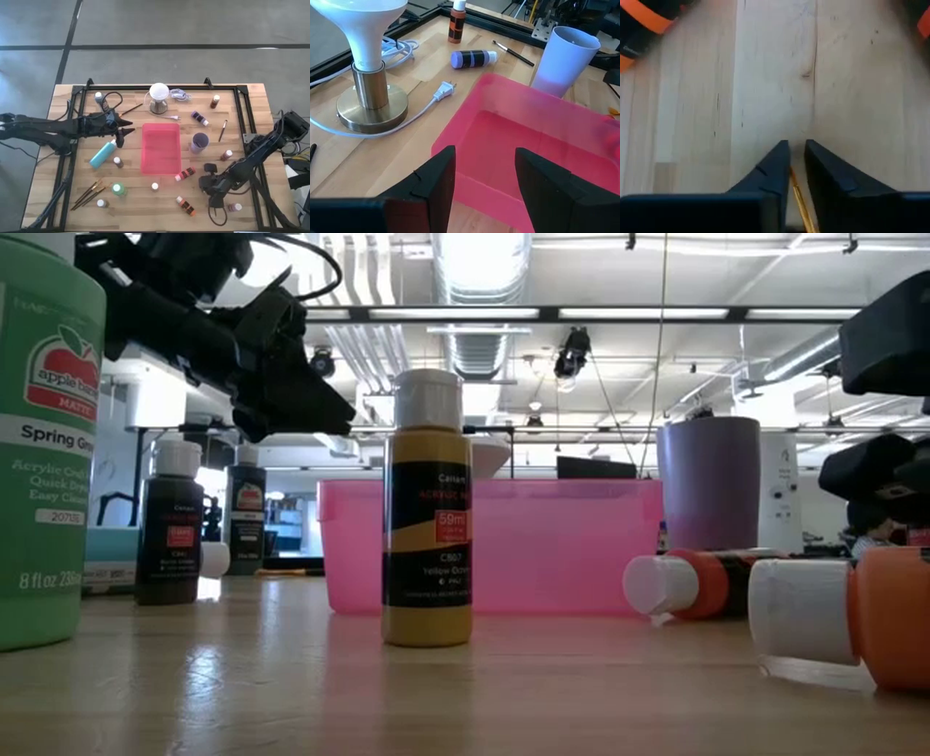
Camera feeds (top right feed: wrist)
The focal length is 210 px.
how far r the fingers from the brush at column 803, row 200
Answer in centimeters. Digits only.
2.5
